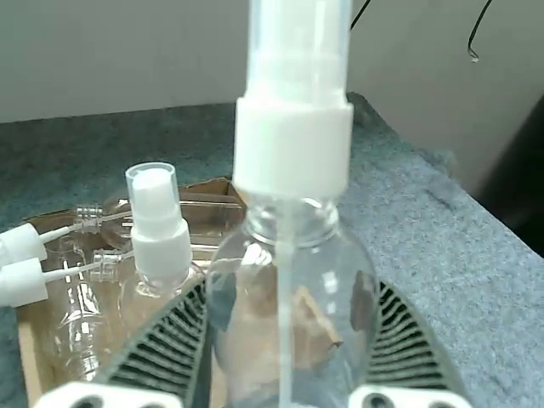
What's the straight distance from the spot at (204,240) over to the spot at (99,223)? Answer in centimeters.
7 cm
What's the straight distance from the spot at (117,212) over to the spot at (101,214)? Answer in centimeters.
1 cm
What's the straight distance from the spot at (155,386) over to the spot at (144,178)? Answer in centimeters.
8 cm
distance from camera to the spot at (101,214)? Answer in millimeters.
243 mm
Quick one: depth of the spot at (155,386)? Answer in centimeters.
8 cm
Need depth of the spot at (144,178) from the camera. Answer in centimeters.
14 cm
